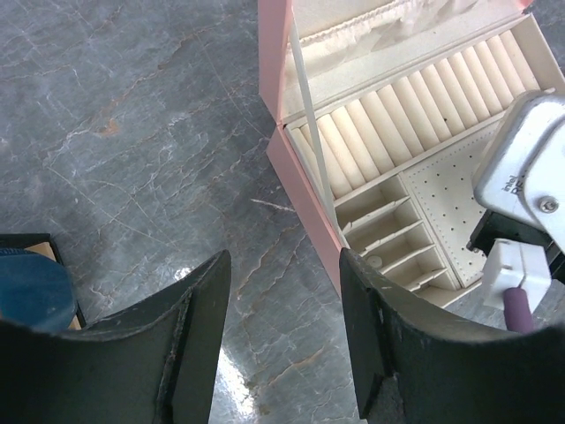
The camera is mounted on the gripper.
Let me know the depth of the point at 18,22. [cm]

28.7 cm

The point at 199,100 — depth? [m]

0.309 m

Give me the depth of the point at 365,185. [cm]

24.8 cm

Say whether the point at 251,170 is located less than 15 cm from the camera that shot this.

No

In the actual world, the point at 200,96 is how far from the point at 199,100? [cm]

0.4 cm

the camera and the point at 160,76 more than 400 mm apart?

No

